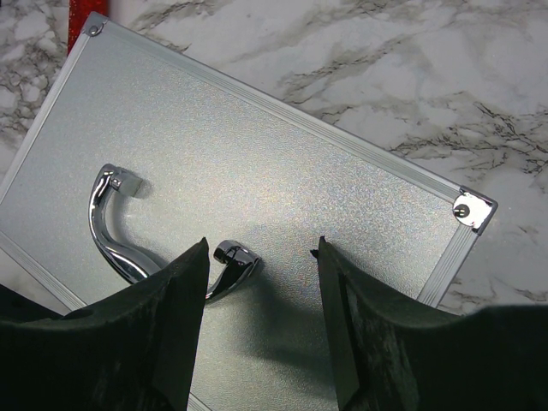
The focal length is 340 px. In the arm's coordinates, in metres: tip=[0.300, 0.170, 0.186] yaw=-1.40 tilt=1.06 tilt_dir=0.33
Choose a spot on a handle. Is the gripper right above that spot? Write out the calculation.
Handle: pixel (229, 257)
Where the gripper would land: (268, 252)
Gap right in the image: about -0.016 m
Gap up in the image: about -0.002 m
Image right, in the arm's axes = (cos(yaw), sin(yaw)) = (cos(-1.40), sin(-1.40)) = (0.170, -0.985)
Image up, in the arm's axes = (-sin(yaw), cos(yaw)) = (0.985, 0.170)
Move = gap right * image right + gap up * image up = -0.016 * (0.170, -0.985) + (-0.002) * (0.985, 0.170) = (-0.005, 0.015) m
New position = tip + move = (0.300, 0.170) + (-0.005, 0.015) = (0.295, 0.185) m
Distance to move = sqrt((-0.005)^2 + 0.015^2) = 0.016 m
Lined up (within 0.02 m)? 0.016 < 0.02, so yes
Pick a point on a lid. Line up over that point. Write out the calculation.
Lid: pixel (282, 163)
Where the gripper would land: (268, 252)
Gap right in the image: about 0.009 m
Gap up in the image: about 0.041 m
Image right, in the arm's axes = (cos(yaw), sin(yaw)) = (cos(-1.40), sin(-1.40)) = (0.170, -0.985)
Image up, in the arm's axes = (-sin(yaw), cos(yaw)) = (0.985, 0.170)
Move = gap right * image right + gap up * image up = 0.009 * (0.170, -0.985) + 0.041 * (0.985, 0.170) = (0.042, -0.002) m
New position = tip + move = (0.300, 0.170) + (0.042, -0.002) = (0.342, 0.168) m
Distance to move = sqrt(0.042^2 + (-0.002)^2) = 0.042 m
Lined up before the move (within 0.02 m)? 0.042 >= 0.02, so no
